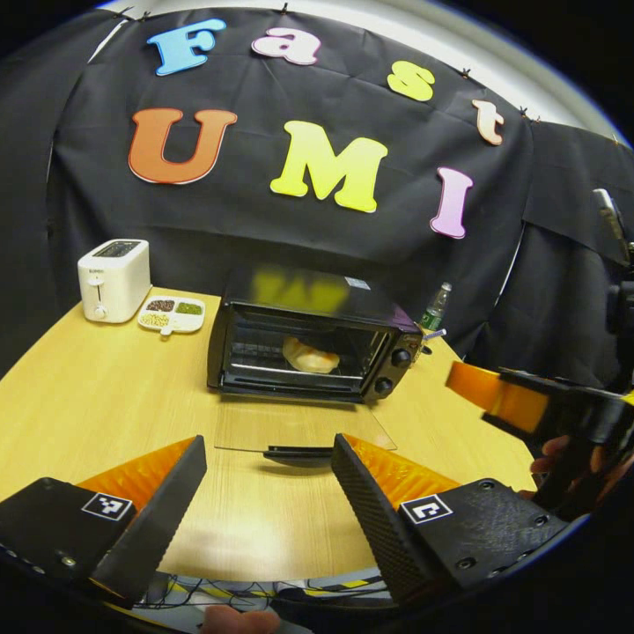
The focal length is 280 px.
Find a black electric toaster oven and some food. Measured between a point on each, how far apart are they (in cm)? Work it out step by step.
Black electric toaster oven: at (333, 315), depth ≈ 38.3 cm
Food: at (309, 359), depth ≈ 43.2 cm
Offset in the image plane ≈ 8.1 cm
Depth offset = 43.2 − 38.3 = 4.9 cm
Total distance = √(offset in the image plane² + depth offset²) = √(8.1² + 4.9²) = 9.5 cm
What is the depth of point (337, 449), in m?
0.139
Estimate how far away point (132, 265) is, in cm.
52.6
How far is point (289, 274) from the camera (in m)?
0.504
